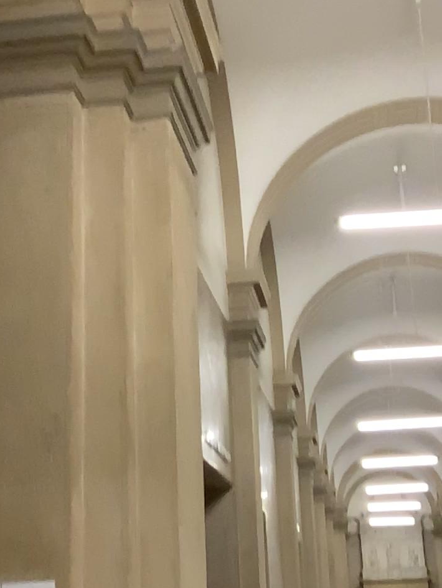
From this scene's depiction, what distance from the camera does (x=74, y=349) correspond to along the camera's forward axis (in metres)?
4.12

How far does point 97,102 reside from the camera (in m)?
4.55

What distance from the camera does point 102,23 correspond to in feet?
15.3

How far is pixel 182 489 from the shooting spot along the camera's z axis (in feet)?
14.3

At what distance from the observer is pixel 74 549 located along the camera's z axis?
387cm

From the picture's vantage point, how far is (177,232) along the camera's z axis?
4.83 m

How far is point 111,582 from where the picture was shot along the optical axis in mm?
3926

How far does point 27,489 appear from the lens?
12.9ft

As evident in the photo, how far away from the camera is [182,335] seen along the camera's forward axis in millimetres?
4675
